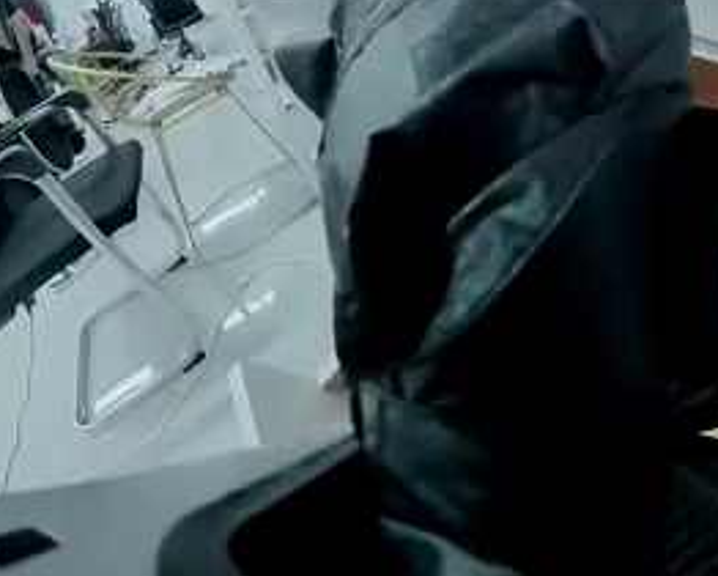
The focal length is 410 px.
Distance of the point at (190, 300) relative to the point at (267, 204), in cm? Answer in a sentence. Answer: The actual distance between the point at (267, 204) and the point at (190, 300) is close to 39.7 cm.
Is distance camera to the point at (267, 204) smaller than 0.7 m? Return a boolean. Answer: false
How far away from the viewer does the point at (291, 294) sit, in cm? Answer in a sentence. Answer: The distance between the lens and the point at (291, 294) is 109.5 cm.
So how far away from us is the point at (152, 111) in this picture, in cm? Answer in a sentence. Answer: The point at (152, 111) appears at a camera distance of 102.2 cm.
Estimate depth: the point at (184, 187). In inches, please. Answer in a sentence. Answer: Along the camera's viewing axis, the point at (184, 187) is 63.7 in out.
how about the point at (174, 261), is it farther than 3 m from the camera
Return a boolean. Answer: false
